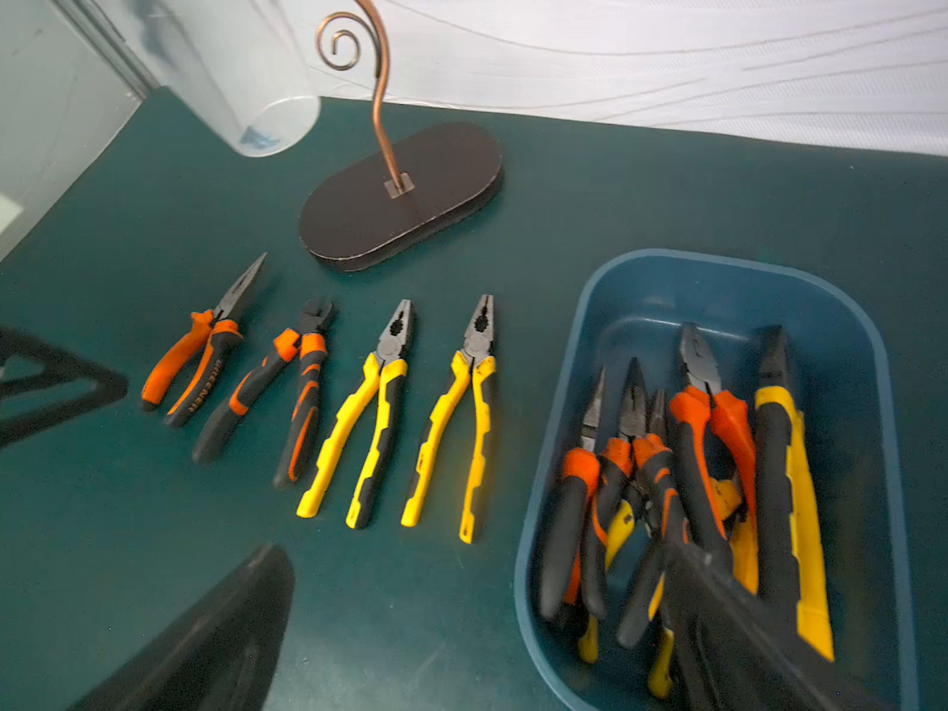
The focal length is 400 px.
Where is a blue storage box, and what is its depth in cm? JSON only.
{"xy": [655, 290], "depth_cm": 29.4}
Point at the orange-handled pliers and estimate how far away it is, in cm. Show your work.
Location: (213, 332)
Endpoints: (192, 323), (233, 350)
Size in the image = √((233 − 192)² + (350 − 323)²) = 49 px
Physical size ≈ 4.7 cm
Depth = focal length × physical size / size in the image = 400 × 4.7 / 49 = 38.4 cm
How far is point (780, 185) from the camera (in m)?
0.379
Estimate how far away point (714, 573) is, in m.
0.081
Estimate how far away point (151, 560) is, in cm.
30.2
